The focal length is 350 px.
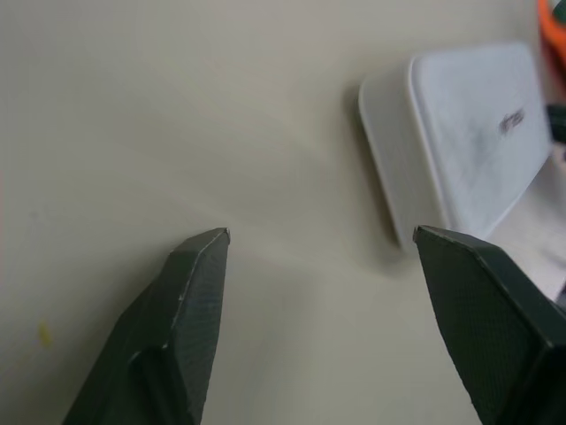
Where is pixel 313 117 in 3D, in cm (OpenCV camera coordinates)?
(1.2, -3.8, 13.7)

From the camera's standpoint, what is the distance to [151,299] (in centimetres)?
6.4

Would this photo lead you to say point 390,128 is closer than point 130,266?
No

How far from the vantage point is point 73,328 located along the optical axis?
0.078m

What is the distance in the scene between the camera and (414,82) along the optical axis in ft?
0.407

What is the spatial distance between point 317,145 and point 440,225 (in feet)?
0.184

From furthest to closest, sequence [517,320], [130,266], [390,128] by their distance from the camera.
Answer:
[390,128] > [130,266] > [517,320]

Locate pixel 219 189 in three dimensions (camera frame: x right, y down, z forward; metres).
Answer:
(-0.018, -0.007, 0.104)

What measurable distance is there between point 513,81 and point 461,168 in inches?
3.62

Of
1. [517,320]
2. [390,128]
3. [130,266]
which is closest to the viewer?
[517,320]

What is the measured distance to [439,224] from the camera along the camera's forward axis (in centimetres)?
13.2

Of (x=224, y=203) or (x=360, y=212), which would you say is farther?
(x=360, y=212)

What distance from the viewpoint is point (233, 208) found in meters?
0.107

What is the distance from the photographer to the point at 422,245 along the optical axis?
10.0 centimetres

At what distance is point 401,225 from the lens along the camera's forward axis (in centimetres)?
14.4

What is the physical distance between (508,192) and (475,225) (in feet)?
0.143

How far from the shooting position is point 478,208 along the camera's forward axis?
0.142 m

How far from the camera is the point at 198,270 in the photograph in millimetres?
71

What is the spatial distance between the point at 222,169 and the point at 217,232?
0.023 meters

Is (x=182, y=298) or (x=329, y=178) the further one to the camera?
(x=329, y=178)

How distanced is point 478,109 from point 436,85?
1.35 inches

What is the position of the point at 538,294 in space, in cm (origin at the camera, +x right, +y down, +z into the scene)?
(4.5, 1.4, 6.1)

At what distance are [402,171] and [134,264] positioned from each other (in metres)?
0.101
